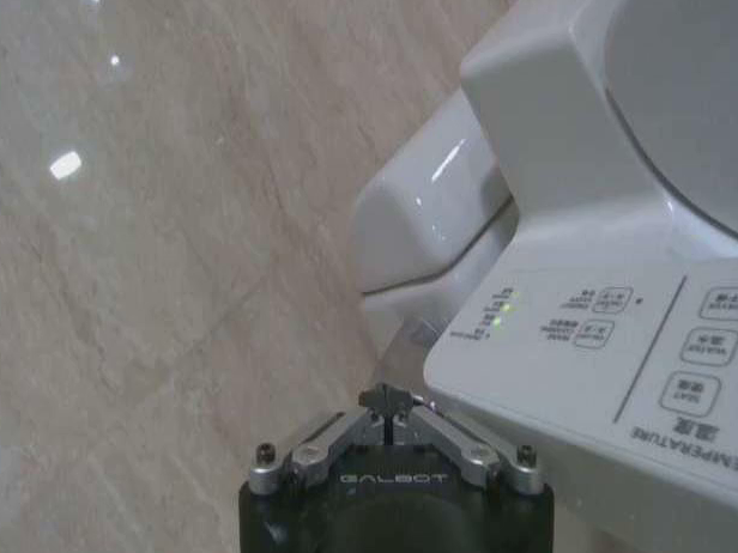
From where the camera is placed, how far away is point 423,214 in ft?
0.823

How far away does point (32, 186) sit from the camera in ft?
1.012

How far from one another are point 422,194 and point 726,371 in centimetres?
17.4

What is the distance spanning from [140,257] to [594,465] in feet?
1.156

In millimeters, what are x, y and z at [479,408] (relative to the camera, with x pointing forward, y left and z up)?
(152, -44, -40)

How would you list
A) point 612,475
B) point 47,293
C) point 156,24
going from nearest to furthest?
point 612,475
point 47,293
point 156,24

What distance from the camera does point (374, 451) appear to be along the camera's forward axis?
13.8cm

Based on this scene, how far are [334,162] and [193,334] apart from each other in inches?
7.57

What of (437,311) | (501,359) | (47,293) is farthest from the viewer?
(47,293)

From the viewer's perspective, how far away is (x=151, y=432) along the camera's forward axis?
12.79 inches

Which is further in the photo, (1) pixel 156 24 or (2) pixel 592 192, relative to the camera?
(1) pixel 156 24

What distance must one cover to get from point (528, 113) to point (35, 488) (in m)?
0.395

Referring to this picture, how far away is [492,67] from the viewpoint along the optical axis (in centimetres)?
18.7

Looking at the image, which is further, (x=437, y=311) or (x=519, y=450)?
(x=437, y=311)

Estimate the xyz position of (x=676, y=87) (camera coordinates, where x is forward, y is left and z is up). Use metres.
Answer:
(0.139, -0.113, 0.052)

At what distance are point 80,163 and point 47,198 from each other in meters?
0.033

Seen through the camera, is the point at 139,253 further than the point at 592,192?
Yes

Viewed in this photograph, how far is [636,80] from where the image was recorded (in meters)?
0.147

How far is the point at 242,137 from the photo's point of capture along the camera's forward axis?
38.0cm

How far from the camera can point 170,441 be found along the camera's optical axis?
0.329 metres

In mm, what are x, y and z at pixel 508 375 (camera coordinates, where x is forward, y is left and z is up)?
(152, -55, -30)

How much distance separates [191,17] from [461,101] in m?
0.271

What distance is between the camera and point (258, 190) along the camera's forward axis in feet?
1.247
